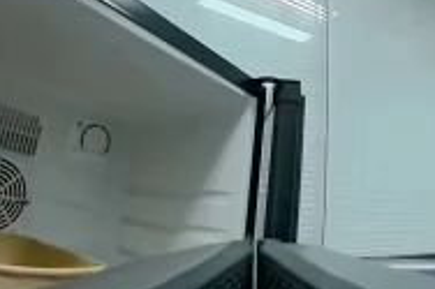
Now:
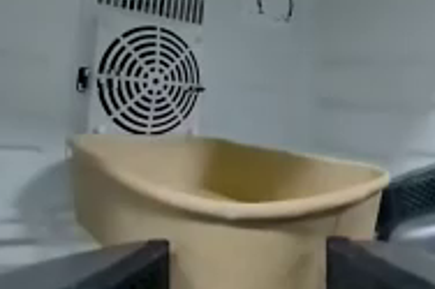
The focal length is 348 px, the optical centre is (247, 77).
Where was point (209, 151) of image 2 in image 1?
[22, 245]
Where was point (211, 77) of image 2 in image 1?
[34, 195]
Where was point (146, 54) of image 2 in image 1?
out of view
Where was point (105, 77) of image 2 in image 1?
out of view
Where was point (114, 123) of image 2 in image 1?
out of view
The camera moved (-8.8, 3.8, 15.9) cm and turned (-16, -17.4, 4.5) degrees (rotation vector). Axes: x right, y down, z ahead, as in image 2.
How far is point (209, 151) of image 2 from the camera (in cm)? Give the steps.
Same point in image 1: (22, 245)
Lens distortion: too large to triangulate
Depth ~ 19.4 cm
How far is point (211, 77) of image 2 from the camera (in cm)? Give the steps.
Same point in image 1: (34, 195)
Lens distortion: too large to triangulate
Depth ~ 29.3 cm
